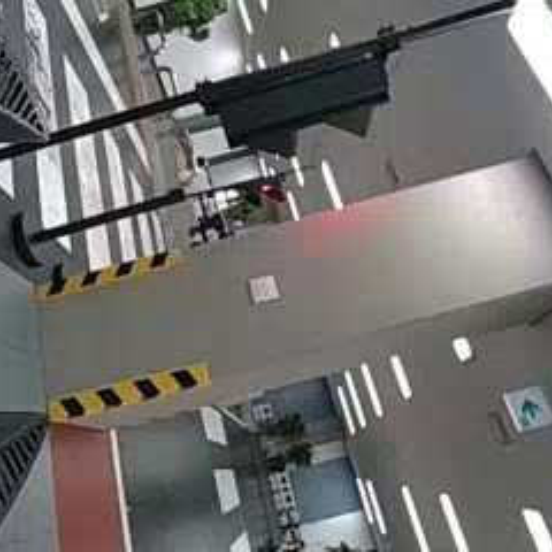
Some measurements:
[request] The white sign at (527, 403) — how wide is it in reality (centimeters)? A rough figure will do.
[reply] ~25 centimeters.
